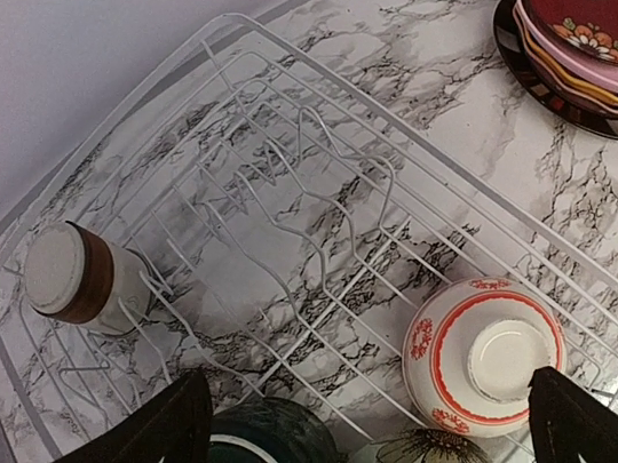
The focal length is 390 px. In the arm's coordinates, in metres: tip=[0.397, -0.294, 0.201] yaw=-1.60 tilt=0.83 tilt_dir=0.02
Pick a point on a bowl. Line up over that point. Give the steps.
Bowl: pixel (476, 342)
Where the gripper would land: (386, 369)
Error right in the image ≈ 0.051 m
Error up in the image ≈ 0.014 m
Image right, in the arm's axes = (cos(yaw), sin(yaw)) = (cos(-1.60), sin(-1.60)) = (-0.029, -1.000)
Image up, in the arm's axes = (-sin(yaw), cos(yaw)) = (1.000, -0.029)
Move = error right · image right + error up · image up = 0.051 · (-0.029, -1.000) + 0.014 · (1.000, -0.029) = (0.013, -0.051) m
Goal = tip + move = (0.397, -0.294) + (0.013, -0.051) = (0.410, -0.345) m
Distance to move = √(0.013² + (-0.051)²) = 0.053 m
Lined up before the move (within 0.02 m)? 0.053 ≥ 0.02, so no
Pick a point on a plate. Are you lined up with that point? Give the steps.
Plate: pixel (588, 8)
Where the gripper would land: (386, 369)
Error right in the image ≈ 0.221 m
Error up in the image ≈ 0.306 m
Image right, in the arm's axes = (cos(yaw), sin(yaw)) = (cos(-1.60), sin(-1.60)) = (-0.029, -1.000)
Image up, in the arm's axes = (-sin(yaw), cos(yaw)) = (1.000, -0.029)
Move = error right · image right + error up · image up = 0.221 · (-0.029, -1.000) + 0.306 · (1.000, -0.029) = (0.300, -0.230) m
Goal = tip + move = (0.397, -0.294) + (0.300, -0.230) = (0.697, -0.524) m
Distance to move = √(0.300² + (-0.230)²) = 0.378 m
Lined up (within 0.02 m)? 0.378 ≥ 0.02, so no
